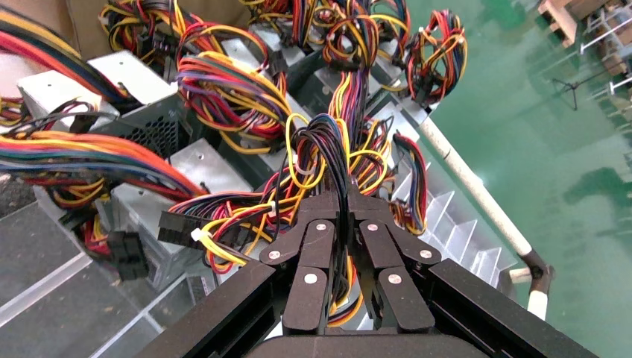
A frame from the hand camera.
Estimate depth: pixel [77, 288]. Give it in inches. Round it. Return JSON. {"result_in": 12}
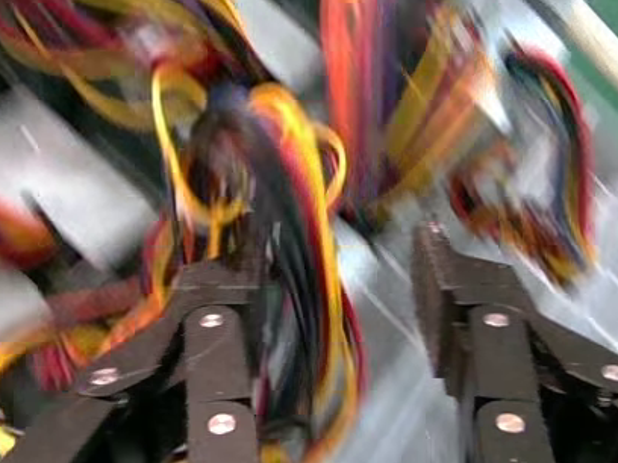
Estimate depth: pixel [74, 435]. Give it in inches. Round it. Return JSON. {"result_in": 4}
